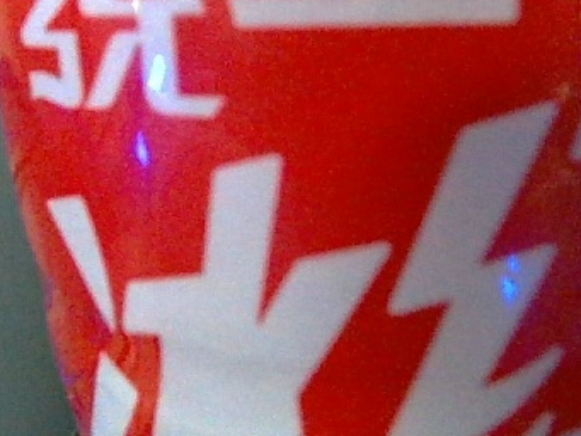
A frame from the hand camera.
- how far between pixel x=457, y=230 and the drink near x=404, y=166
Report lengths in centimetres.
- 1.0 cm.
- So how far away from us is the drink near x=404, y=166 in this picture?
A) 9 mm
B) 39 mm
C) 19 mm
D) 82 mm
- D
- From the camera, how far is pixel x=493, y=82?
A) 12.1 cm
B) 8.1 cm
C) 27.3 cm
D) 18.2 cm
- B
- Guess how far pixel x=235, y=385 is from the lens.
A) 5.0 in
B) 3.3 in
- B
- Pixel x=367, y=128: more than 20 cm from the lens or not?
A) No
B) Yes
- A
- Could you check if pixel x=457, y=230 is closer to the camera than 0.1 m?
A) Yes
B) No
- A
